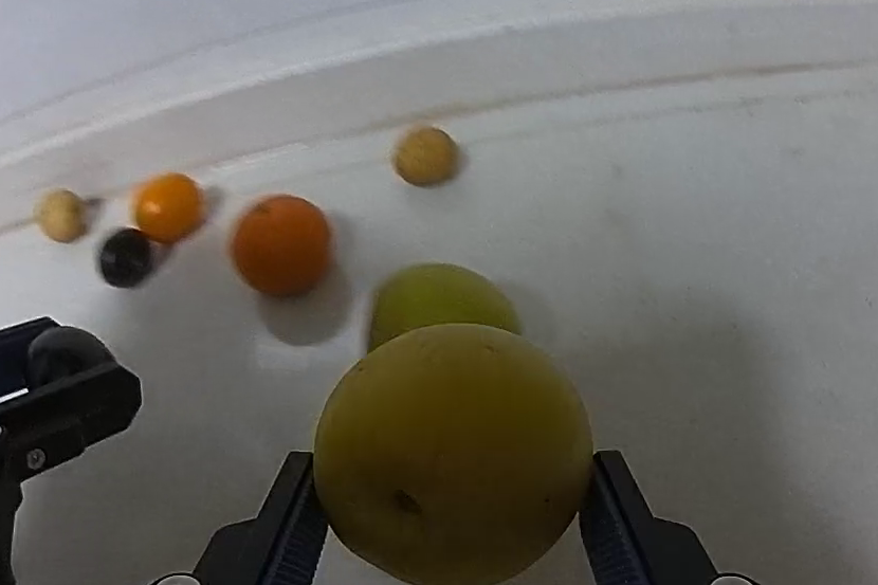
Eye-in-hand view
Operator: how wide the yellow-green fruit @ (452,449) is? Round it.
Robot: Around 2 inches, I'd say.
